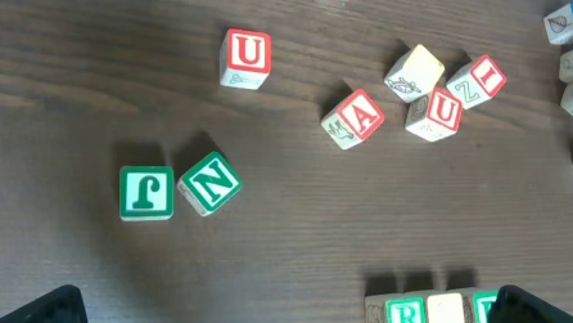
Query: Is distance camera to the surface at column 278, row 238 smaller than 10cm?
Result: nope
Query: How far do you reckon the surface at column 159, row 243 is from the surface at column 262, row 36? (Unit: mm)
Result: 156mm
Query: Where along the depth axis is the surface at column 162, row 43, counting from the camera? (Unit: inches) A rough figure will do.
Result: 12in
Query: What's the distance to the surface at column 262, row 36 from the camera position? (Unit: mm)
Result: 291mm
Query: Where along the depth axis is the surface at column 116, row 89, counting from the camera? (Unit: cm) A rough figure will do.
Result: 28cm
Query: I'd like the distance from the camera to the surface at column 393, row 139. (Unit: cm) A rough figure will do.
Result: 35cm
